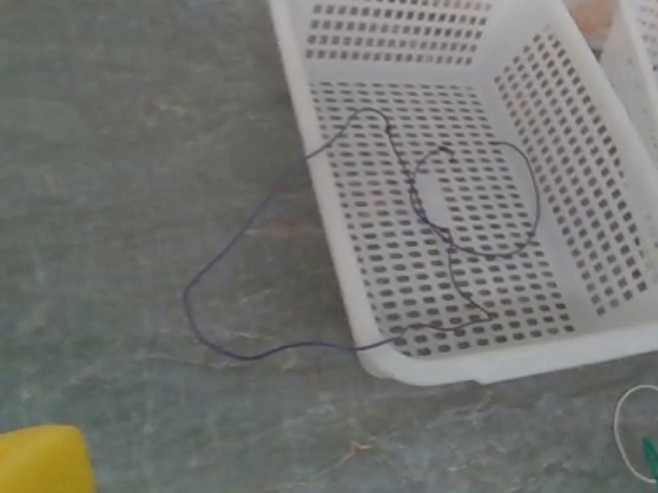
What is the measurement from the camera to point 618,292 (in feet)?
1.634

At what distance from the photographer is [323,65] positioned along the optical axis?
22.89 inches

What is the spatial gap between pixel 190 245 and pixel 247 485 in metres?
0.162

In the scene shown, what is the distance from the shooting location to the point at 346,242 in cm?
38.5

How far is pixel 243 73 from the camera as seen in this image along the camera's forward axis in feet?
1.876

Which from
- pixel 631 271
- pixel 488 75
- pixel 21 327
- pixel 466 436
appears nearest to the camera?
pixel 21 327

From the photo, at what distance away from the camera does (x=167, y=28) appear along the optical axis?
57.5 cm

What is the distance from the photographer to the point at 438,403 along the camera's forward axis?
1.524 ft

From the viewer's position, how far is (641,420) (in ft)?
1.627

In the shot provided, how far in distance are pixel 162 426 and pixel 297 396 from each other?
3.25 inches

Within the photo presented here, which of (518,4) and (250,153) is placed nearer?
(250,153)

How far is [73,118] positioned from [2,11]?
0.378 feet

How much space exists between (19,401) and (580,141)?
43.2 cm

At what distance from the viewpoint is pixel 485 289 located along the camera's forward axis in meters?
0.514

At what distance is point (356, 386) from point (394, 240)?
0.117 metres

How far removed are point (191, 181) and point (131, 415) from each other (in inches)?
6.76

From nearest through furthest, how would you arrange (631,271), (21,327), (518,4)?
1. (21,327)
2. (631,271)
3. (518,4)

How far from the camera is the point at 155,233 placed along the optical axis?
47.8cm

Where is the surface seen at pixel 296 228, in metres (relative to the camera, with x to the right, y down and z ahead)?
(-0.023, -0.014, 0.508)

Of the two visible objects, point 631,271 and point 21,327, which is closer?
point 21,327

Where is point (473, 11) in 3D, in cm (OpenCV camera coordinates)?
(12.7, -20.8, 58.2)

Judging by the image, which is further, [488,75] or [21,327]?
[488,75]

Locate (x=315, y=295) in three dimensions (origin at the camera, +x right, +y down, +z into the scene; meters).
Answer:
(-0.009, 0.034, 0.483)
